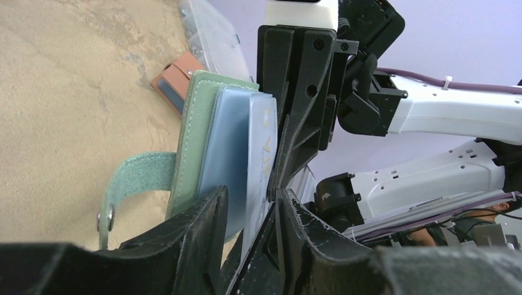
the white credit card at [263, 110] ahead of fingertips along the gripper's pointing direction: 4 cm
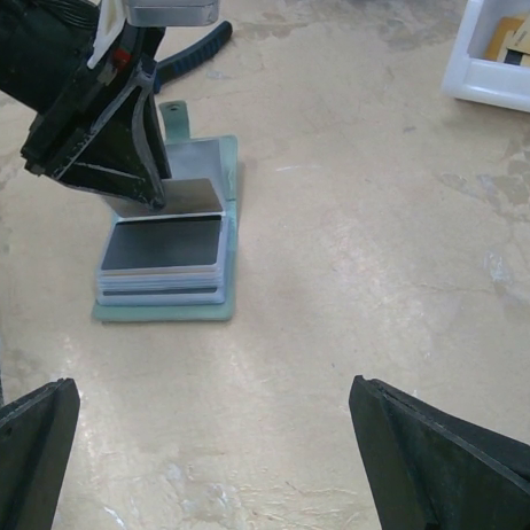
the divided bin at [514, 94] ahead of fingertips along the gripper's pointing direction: 28 cm
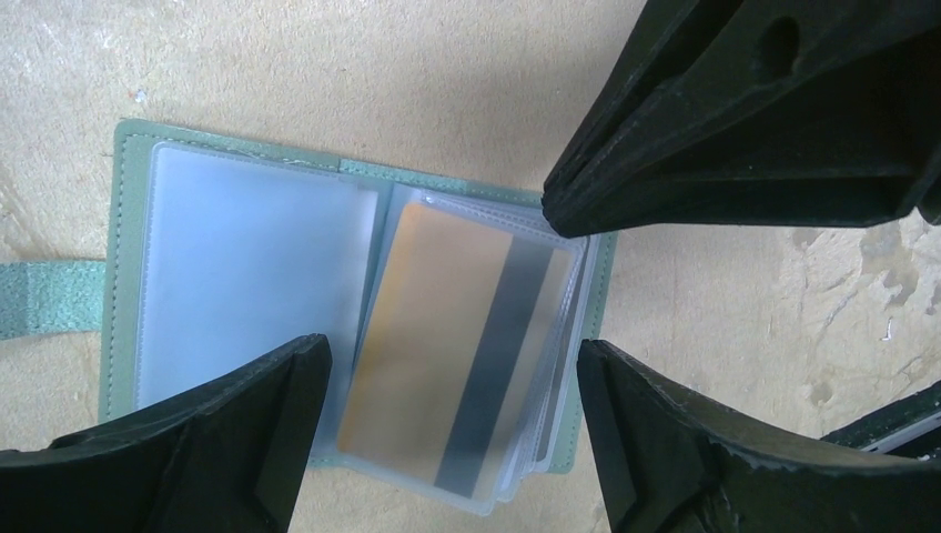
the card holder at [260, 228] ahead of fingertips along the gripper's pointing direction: 2 cm
